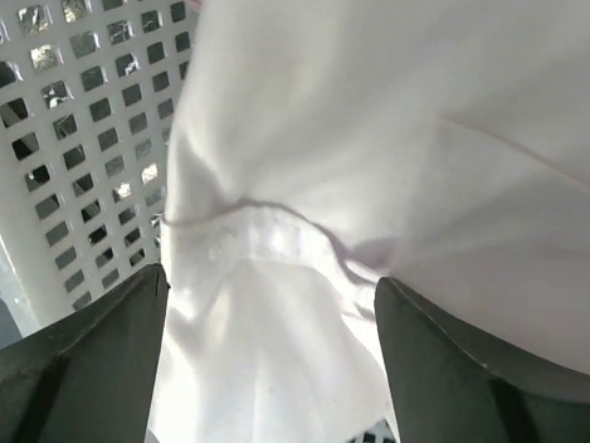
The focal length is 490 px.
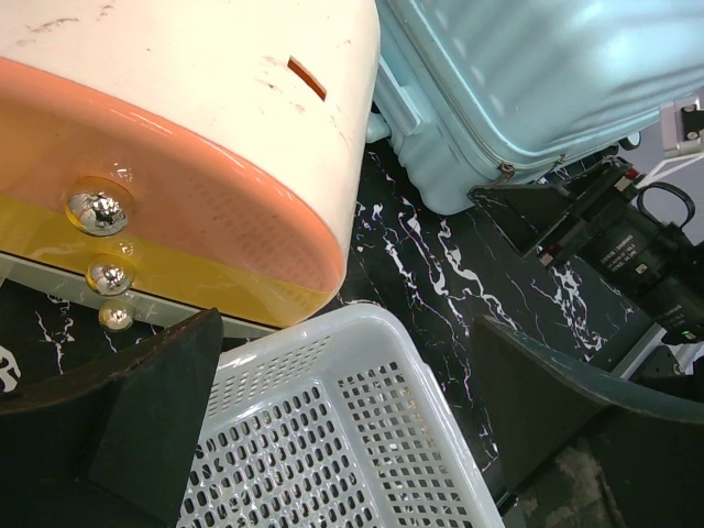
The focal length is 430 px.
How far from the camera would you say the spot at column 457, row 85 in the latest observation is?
366 millimeters.
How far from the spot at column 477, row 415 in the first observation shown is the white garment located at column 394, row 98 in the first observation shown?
76 millimeters.
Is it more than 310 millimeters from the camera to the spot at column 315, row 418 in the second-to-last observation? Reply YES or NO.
NO.
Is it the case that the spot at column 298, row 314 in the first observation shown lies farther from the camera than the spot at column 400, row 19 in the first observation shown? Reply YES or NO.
YES.
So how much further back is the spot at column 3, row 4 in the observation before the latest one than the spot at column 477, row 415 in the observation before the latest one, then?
41 millimeters.
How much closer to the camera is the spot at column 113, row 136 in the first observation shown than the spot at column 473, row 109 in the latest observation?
210 millimeters.
